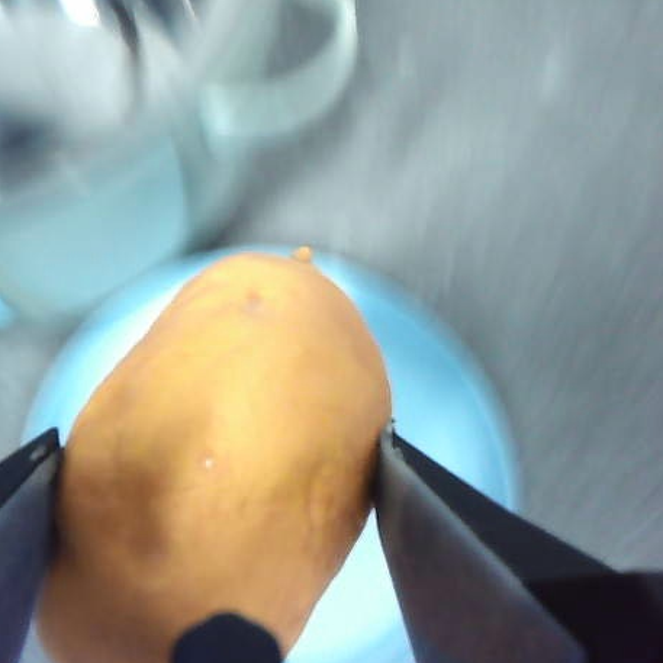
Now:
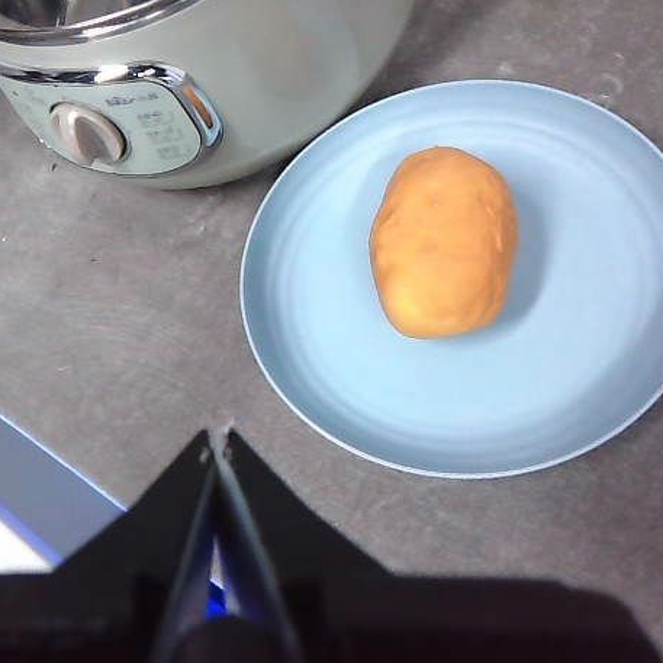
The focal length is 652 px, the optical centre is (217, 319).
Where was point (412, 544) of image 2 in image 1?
out of view
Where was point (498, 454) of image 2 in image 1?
out of view
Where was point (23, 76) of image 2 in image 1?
out of view
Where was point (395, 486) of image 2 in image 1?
out of view
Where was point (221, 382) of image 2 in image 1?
out of view
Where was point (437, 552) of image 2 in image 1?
out of view
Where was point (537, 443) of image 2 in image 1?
out of view
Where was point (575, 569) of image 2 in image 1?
out of view
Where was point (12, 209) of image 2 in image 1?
out of view
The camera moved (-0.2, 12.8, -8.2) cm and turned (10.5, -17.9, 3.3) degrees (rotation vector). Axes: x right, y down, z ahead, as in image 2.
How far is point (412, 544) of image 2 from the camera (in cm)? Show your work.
In image 1: out of view, so can't triangulate
Depth ≈ 28.6 cm
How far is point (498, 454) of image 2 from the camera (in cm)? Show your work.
In image 1: out of view, so can't triangulate
Depth ≈ 27.9 cm
